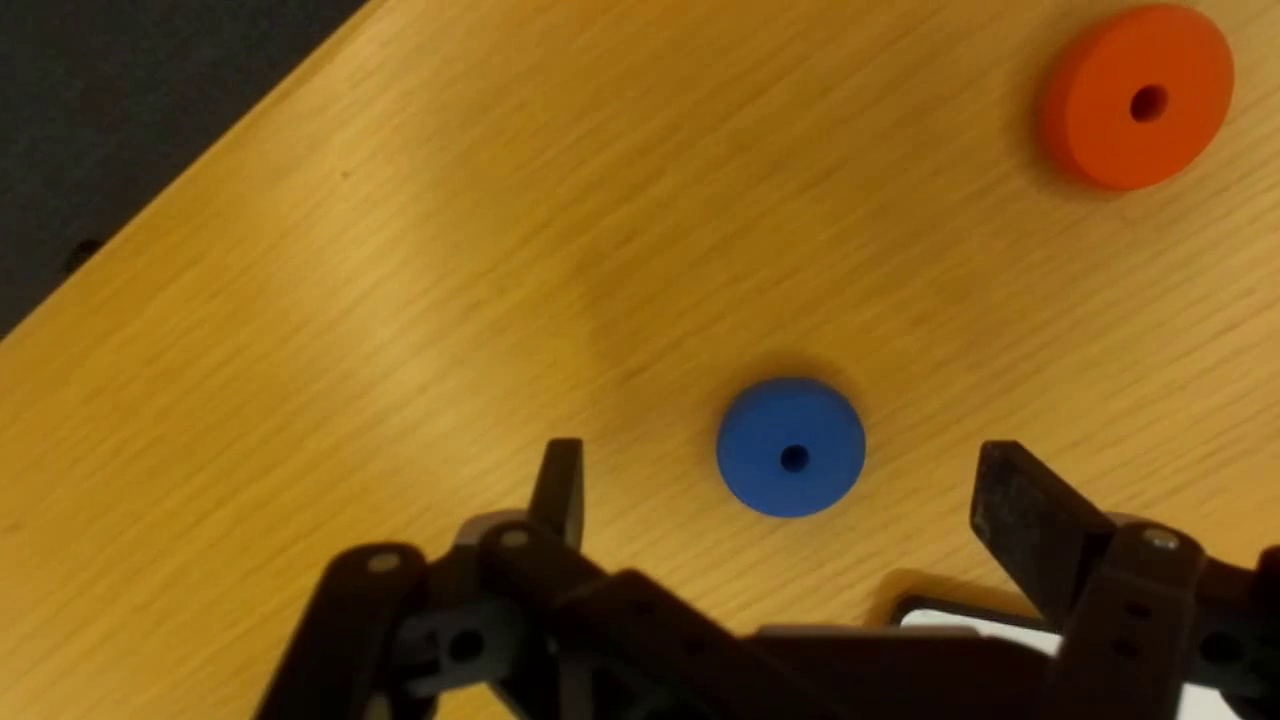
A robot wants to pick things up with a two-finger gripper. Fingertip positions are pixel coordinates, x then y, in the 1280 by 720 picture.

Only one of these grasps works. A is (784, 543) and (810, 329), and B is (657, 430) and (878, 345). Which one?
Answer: A

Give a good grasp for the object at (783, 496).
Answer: [[683, 483], [897, 400]]

